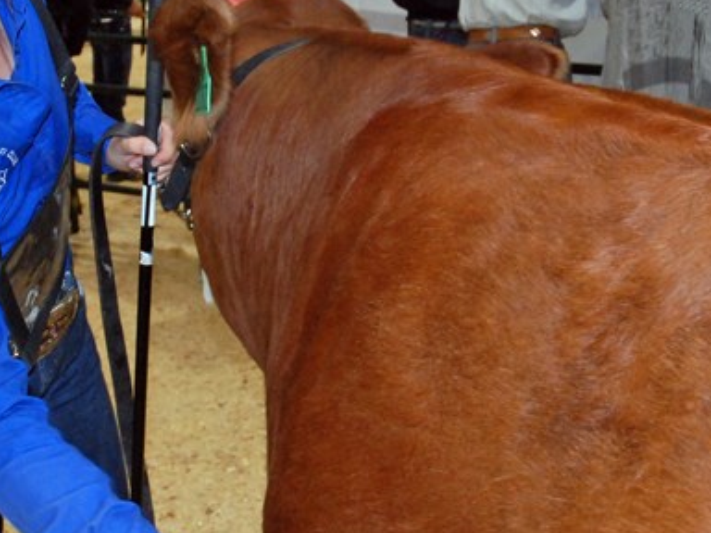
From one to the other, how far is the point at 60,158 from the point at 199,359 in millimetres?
2848

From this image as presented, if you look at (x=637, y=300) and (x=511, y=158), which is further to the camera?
(x=511, y=158)

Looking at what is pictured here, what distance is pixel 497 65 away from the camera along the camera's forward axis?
5.94 feet

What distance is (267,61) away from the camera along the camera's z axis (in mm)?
2139

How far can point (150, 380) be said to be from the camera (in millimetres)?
4445

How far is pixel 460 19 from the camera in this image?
4.66 m

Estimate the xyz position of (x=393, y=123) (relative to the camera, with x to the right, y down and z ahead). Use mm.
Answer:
(52, -198, 1770)

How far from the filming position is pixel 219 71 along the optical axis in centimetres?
213

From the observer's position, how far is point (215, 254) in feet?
7.24

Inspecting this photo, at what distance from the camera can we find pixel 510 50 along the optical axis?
6.86 ft

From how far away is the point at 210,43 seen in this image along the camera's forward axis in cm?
212

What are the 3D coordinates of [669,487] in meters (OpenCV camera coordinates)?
(0.28, 0.19, 1.13)

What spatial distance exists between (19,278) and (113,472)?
1.66 feet

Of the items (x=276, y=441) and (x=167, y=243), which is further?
(x=167, y=243)

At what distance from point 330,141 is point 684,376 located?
89 cm

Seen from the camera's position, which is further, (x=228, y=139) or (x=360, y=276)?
(x=228, y=139)

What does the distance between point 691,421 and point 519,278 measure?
10.8 inches

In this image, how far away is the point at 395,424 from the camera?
4.67ft

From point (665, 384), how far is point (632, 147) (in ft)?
1.03

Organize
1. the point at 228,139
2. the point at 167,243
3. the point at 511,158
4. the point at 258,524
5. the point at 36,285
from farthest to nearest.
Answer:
1. the point at 167,243
2. the point at 258,524
3. the point at 228,139
4. the point at 36,285
5. the point at 511,158

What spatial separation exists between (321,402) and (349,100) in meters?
0.55

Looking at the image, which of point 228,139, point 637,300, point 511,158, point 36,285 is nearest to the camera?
point 637,300

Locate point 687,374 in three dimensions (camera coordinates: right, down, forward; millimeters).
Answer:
(296, 97, 1149)
